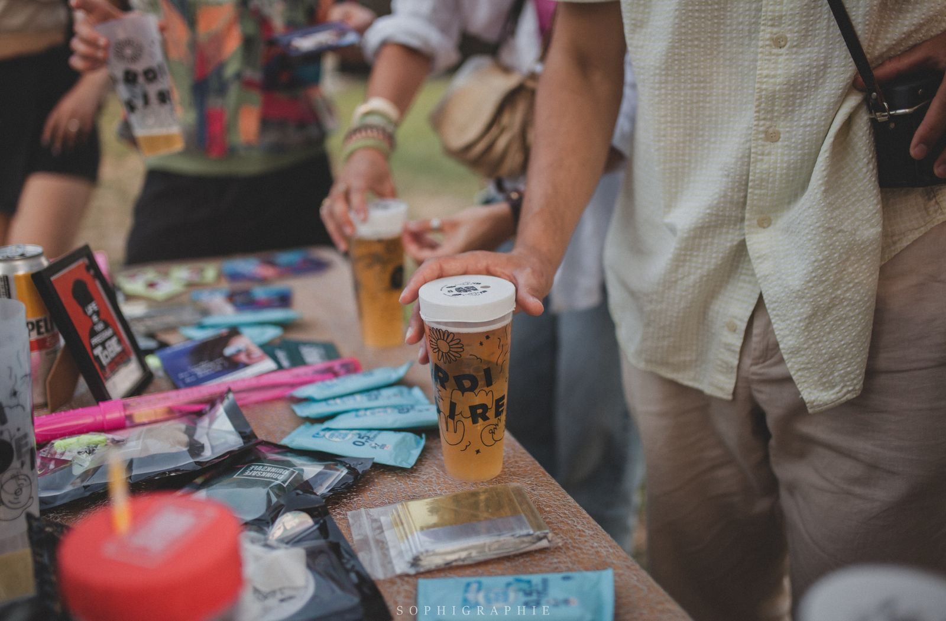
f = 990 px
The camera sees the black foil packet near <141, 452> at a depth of 35.2 in.
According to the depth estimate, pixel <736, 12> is 36.9 in from the camera.
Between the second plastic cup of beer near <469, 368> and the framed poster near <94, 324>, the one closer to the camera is the second plastic cup of beer.
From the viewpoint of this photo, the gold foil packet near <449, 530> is 31.1 in away.
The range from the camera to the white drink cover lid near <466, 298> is 32.9 in.
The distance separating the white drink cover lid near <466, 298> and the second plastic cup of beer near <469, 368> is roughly 2.4 in.
